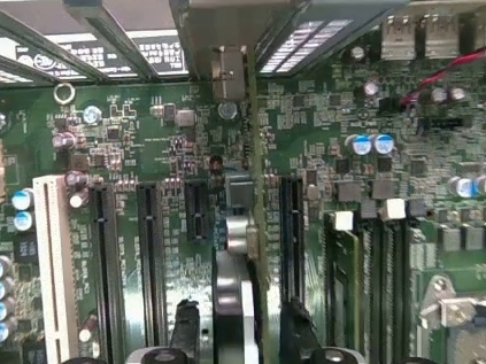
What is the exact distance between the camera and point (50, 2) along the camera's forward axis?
0.087 metres

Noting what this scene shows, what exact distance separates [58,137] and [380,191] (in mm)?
138

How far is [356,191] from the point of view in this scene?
19.8cm

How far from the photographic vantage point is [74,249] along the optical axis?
19.4 centimetres

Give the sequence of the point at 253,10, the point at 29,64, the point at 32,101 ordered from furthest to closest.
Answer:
the point at 32,101, the point at 29,64, the point at 253,10

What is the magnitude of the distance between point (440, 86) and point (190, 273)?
0.447ft

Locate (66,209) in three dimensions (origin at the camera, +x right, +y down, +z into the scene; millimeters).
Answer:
(-76, 12, 189)

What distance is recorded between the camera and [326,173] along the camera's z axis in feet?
0.660

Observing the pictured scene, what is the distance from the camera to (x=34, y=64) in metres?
0.145

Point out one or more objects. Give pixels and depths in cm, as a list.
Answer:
- green motherboard (138, 151): 19.4 cm
- gpu (239, 289): 12.4 cm

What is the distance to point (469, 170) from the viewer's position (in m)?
0.206

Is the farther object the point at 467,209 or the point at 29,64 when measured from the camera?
the point at 467,209

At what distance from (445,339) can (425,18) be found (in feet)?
0.463

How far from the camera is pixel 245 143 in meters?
0.197

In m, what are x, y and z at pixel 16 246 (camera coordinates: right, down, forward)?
(-0.098, 0.028, 0.189)

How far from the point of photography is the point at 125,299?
0.649 ft

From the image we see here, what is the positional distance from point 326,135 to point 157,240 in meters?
0.087

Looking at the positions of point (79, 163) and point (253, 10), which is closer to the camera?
point (253, 10)
